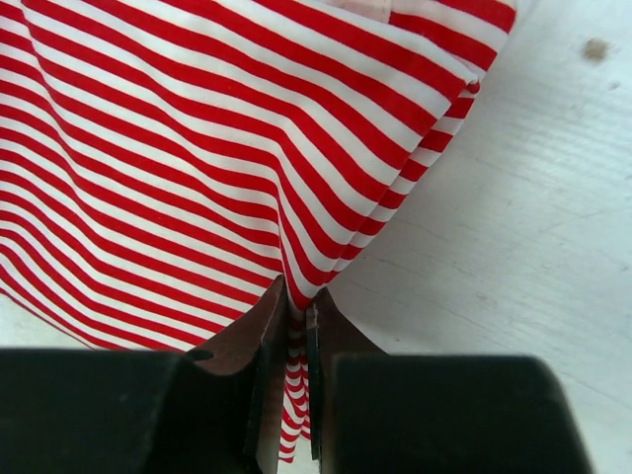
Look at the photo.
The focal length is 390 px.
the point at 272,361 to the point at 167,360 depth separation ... 6 cm.
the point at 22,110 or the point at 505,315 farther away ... The point at 22,110.
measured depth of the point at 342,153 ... 12 cm.
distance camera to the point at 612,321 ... 13 cm.
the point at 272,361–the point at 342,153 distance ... 6 cm.
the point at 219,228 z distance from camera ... 16 cm.
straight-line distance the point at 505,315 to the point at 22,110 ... 21 cm.
